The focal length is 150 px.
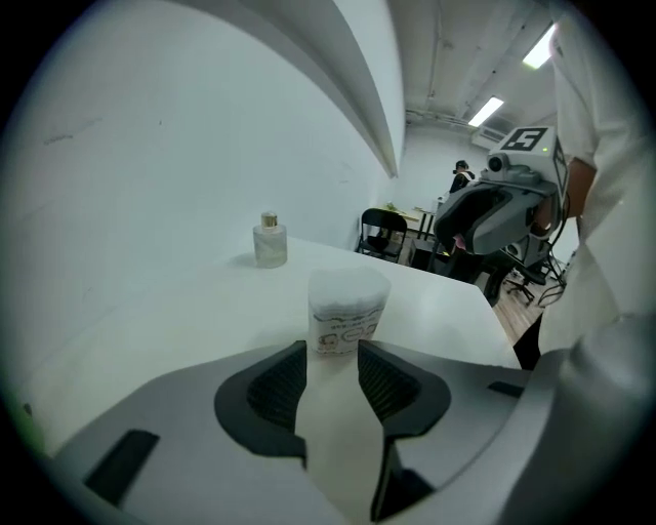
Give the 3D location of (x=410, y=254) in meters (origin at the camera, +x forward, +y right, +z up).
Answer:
(1.537, 0.857, 0.111)

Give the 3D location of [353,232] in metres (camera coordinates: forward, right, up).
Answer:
(1.386, 0.213, 0.302)

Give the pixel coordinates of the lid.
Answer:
[347,277]

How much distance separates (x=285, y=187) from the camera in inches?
18.09

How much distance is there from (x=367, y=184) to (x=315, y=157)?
3.406 ft

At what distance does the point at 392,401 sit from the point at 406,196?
4.542 metres

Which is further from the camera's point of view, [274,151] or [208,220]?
[274,151]

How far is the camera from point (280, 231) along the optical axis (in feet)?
0.924

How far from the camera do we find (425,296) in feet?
0.850

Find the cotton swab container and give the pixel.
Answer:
(347, 313)

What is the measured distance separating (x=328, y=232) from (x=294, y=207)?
36.4cm

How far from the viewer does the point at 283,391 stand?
0.079 metres

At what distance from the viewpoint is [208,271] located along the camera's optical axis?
0.864 ft

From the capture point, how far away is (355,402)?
0.376ft

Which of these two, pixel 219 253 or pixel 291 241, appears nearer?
pixel 219 253

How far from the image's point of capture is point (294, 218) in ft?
1.818

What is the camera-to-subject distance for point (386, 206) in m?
1.951

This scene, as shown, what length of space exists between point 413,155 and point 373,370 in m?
4.812

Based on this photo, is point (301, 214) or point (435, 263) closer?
point (301, 214)
